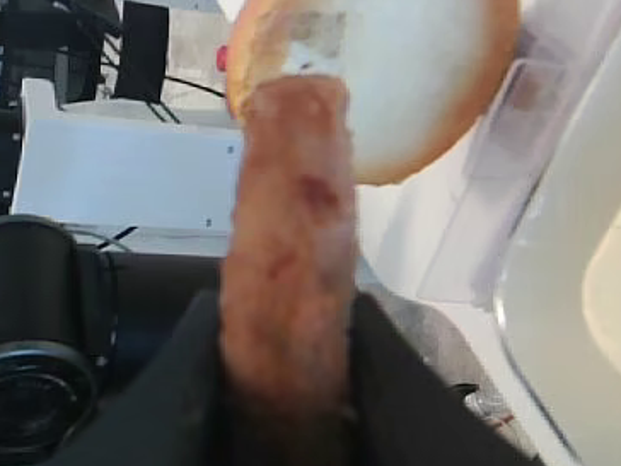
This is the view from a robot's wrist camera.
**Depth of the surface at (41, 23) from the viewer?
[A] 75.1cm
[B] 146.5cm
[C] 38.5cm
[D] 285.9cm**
[D] 285.9cm

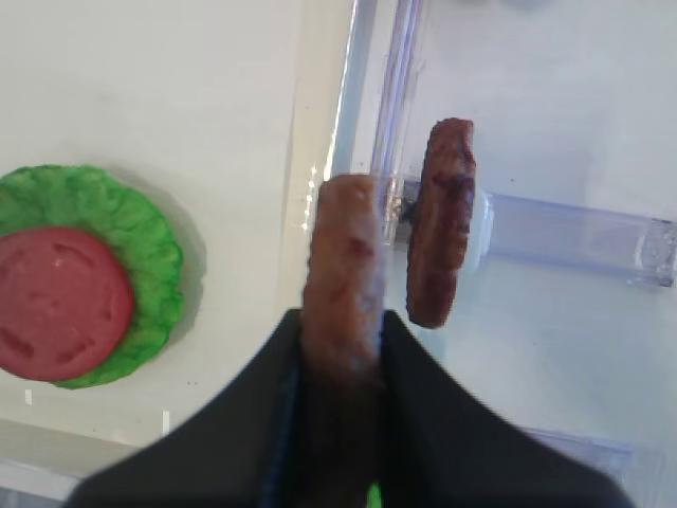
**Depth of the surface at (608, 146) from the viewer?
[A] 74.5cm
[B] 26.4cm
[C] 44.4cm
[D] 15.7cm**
[B] 26.4cm

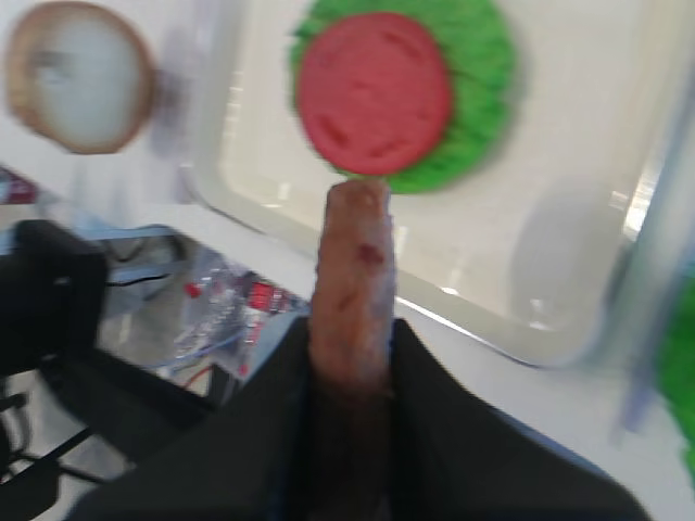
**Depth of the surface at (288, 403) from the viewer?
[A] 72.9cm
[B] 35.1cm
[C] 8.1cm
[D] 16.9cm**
[C] 8.1cm

